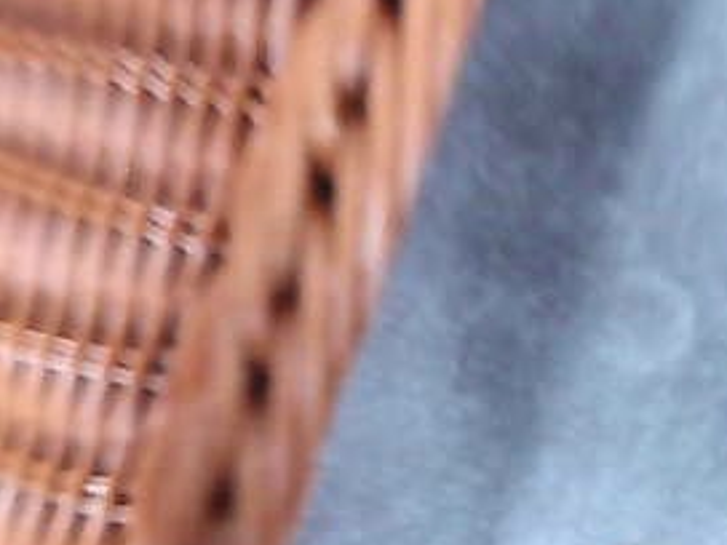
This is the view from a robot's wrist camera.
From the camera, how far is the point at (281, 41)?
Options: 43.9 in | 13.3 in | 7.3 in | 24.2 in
7.3 in
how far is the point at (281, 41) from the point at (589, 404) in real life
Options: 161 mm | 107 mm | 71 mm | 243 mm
71 mm
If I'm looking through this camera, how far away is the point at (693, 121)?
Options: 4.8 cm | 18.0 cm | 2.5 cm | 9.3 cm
18.0 cm
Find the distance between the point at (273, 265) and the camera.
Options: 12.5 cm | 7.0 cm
12.5 cm
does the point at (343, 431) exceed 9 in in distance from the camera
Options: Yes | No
No
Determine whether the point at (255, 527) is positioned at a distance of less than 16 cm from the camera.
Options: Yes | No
Yes
